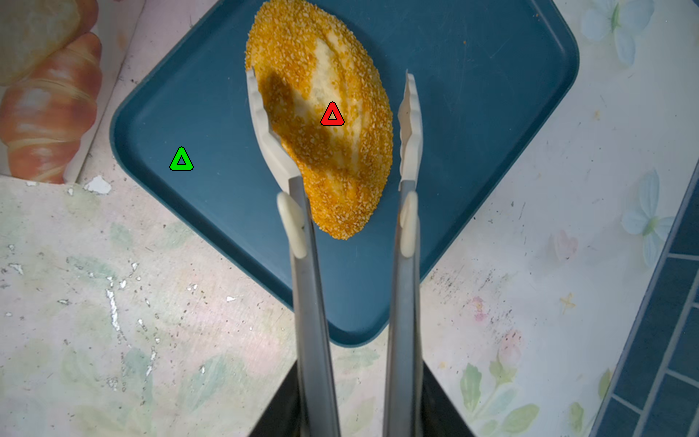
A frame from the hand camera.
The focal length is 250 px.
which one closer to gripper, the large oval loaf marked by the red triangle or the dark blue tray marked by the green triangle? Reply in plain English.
The large oval loaf — that one's closer.

